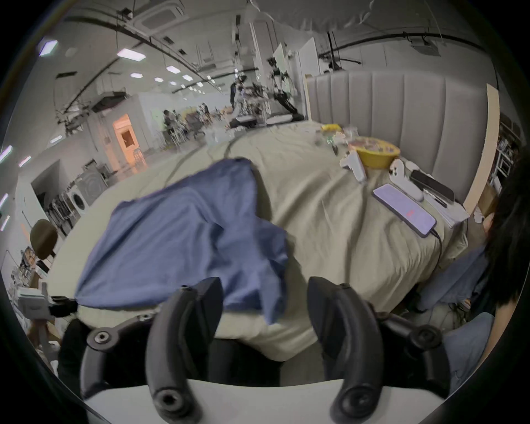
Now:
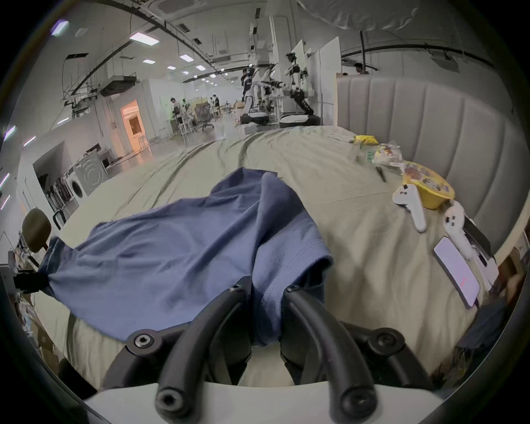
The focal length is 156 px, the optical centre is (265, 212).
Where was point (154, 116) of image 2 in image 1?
[146, 128]
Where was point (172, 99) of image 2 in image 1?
[165, 112]
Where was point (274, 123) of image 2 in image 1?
[262, 125]
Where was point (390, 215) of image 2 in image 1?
[332, 173]
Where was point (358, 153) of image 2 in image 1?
[318, 138]
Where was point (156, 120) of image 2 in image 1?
[148, 132]
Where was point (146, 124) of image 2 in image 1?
[139, 137]
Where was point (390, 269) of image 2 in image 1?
[323, 203]
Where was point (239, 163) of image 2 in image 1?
[224, 157]
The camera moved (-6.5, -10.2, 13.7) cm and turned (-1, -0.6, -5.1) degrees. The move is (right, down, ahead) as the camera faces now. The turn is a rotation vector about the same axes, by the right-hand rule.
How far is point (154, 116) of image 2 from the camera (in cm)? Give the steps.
Same point in image 1: (146, 128)
Lens distortion: too large to triangulate
Depth by eye ≈ 475.5 cm
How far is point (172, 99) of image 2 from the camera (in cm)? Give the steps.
Same point in image 1: (165, 112)
Lens distortion: too large to triangulate
Depth by eye ≈ 467.6 cm
